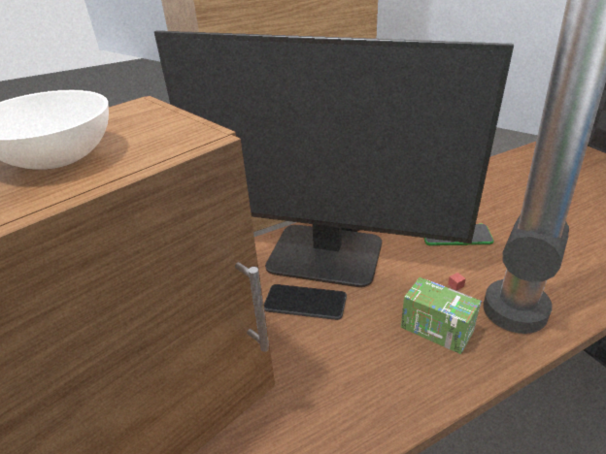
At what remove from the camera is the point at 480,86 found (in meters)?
0.693

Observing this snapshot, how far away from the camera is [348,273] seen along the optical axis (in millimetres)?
902

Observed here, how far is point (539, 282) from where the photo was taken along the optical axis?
0.726 metres

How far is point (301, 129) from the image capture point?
816mm

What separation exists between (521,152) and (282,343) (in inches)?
37.17

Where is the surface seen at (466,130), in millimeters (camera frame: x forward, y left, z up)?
(735, -261, 153)

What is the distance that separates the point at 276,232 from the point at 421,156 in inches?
15.51

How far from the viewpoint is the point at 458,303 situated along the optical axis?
73.0 centimetres

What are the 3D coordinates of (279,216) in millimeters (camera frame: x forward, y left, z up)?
(940, 47, 20)

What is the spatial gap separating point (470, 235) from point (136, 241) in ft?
2.016

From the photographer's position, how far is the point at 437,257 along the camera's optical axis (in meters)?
0.943

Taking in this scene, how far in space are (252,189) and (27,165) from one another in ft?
1.727

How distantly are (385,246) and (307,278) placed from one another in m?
0.193

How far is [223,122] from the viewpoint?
2.798 feet

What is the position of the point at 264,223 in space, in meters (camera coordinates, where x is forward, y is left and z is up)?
(2.228, 0.181, 0.015)

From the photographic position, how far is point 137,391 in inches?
19.85

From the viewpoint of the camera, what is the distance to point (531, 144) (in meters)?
1.354

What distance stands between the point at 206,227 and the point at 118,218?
0.096 m
